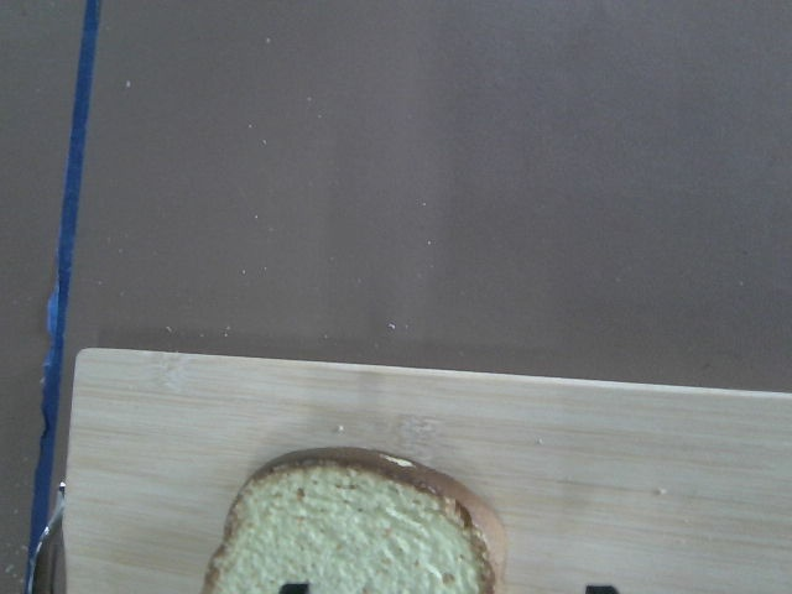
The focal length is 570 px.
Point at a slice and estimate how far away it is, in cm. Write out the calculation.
Position in the image: (342, 520)
Edge pixels: (227, 520), (498, 520)
Size in pixels = 498 - 227 = 271 px
Physical size ~ 10.2 cm
Distance = focal length * physical size / size in pixels = 570 * 10.2 / 271 = 21.5 cm
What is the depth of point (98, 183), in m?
0.29
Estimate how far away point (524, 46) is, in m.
0.24
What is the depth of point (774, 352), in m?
0.21
